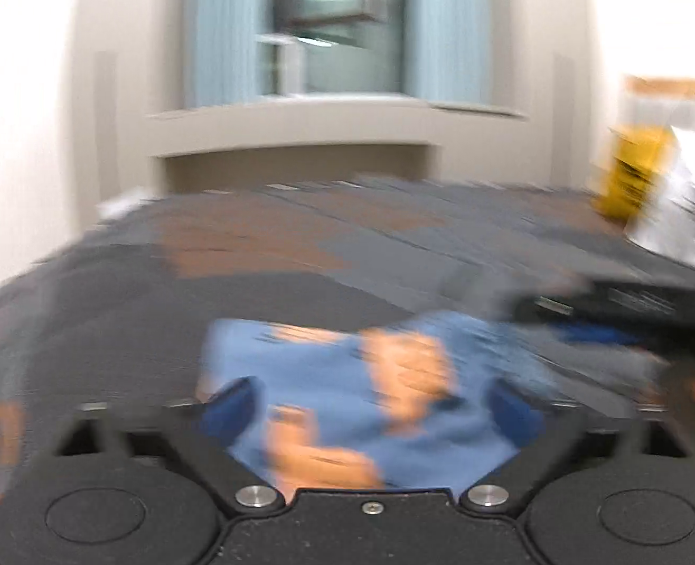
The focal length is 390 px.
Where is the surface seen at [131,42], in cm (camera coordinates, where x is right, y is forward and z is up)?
(-111.0, 150.3, 120.1)

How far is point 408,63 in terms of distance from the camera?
8.120ft

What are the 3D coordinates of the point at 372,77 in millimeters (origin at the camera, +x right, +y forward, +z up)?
(151, 2502, 1428)

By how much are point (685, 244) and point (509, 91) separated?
1.702 meters

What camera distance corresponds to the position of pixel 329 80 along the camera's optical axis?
8.032ft

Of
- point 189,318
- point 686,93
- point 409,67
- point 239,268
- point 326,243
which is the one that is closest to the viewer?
point 189,318

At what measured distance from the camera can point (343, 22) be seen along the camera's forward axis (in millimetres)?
1987

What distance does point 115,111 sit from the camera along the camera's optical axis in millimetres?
1617

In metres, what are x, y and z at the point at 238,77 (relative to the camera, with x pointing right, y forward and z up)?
(-0.657, 2.062, 1.202)

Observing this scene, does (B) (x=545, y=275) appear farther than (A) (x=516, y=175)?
No

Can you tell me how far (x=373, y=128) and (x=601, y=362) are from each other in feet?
5.671

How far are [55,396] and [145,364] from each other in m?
0.095

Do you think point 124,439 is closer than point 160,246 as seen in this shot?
Yes

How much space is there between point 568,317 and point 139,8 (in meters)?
2.232

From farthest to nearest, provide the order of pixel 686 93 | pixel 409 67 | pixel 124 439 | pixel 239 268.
pixel 409 67
pixel 686 93
pixel 239 268
pixel 124 439

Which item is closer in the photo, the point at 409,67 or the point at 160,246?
the point at 160,246

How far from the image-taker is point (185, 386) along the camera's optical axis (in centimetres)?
29.4

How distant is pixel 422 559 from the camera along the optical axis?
0.048 meters

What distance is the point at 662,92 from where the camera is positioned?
3.815ft

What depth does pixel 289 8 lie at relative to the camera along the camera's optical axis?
2.161 metres

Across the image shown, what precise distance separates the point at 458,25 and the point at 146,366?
2.604 m

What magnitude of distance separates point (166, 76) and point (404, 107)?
4.277 ft

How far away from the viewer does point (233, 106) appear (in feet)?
5.581
